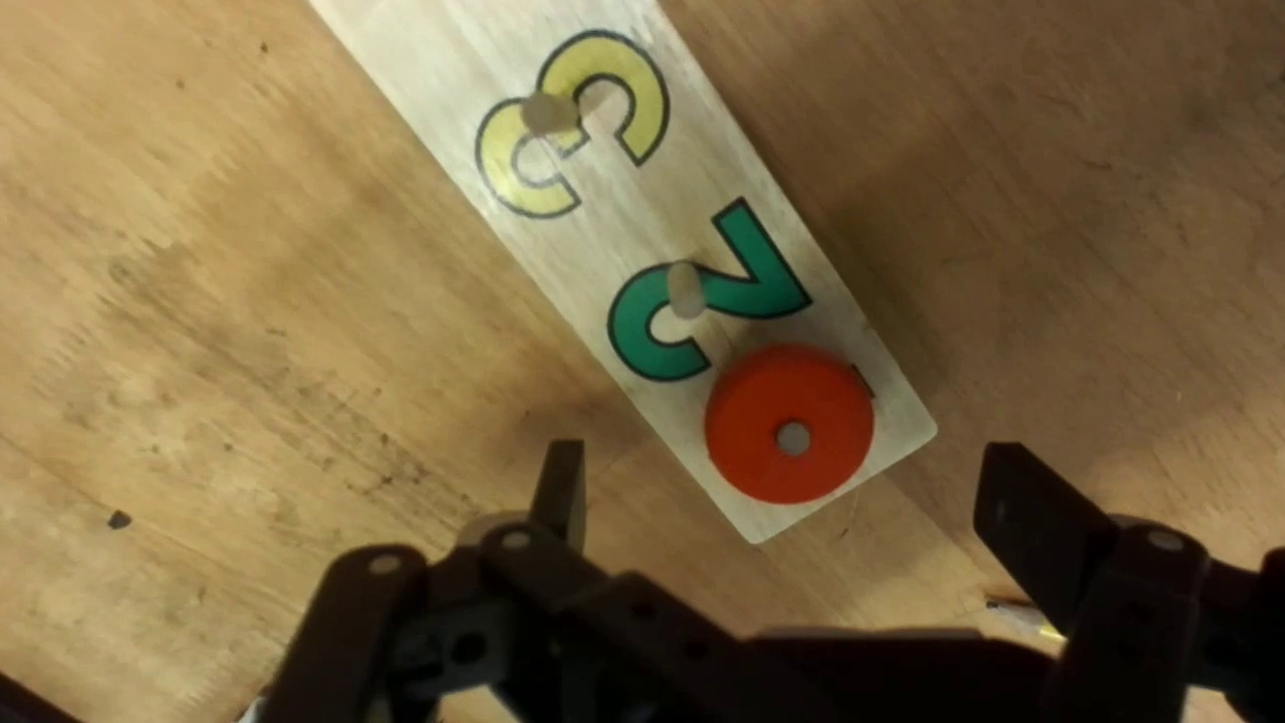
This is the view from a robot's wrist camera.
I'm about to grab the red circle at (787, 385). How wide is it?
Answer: 3.6 cm
